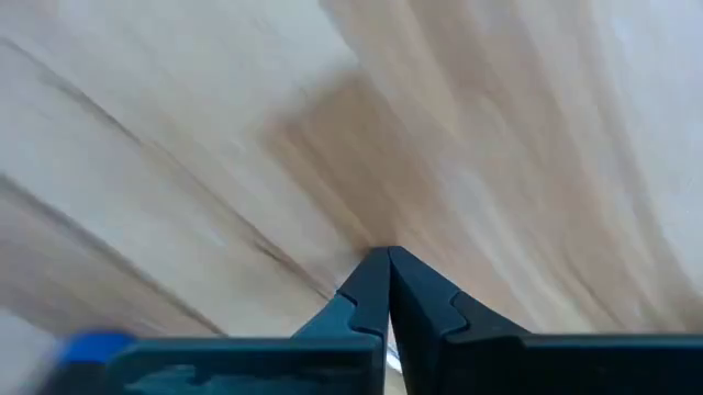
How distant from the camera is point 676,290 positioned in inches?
5.03

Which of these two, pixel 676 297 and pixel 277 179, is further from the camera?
pixel 676 297

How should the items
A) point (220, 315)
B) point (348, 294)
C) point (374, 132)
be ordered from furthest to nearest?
point (220, 315)
point (374, 132)
point (348, 294)

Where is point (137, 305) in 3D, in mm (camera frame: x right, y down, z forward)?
(-72, 35, 115)

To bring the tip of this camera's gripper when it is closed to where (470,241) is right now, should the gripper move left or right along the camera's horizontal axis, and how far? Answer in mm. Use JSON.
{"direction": "right", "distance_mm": 24}

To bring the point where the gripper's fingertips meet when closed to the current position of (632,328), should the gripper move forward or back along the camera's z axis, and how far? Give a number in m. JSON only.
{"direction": "forward", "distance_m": 0.027}

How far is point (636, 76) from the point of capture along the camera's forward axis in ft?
0.295

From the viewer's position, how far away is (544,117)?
94mm

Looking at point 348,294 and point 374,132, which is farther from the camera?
point 374,132

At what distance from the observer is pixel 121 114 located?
86 mm

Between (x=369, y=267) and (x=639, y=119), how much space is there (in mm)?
83

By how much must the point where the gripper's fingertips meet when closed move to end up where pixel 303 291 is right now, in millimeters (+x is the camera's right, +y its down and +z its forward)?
(-29, 12, 7)

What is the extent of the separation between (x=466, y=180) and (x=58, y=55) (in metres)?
0.104

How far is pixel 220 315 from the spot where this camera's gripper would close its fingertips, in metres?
0.062

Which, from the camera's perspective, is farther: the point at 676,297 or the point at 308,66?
the point at 676,297

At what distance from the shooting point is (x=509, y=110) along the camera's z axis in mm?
92

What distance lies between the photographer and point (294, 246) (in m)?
0.108

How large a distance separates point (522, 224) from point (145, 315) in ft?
0.410

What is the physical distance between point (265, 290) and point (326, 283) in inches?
0.79

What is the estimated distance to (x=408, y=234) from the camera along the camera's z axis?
109 mm

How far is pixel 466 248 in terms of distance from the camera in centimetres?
11.2

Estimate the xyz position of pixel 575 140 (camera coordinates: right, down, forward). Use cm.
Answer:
(5.9, -1.6, 9.7)

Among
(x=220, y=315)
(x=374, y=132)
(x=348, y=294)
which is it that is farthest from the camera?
(x=220, y=315)

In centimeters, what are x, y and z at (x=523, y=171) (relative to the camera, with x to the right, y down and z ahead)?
(4.7, -0.7, 10.1)

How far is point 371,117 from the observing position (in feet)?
0.299

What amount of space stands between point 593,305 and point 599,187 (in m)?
0.051
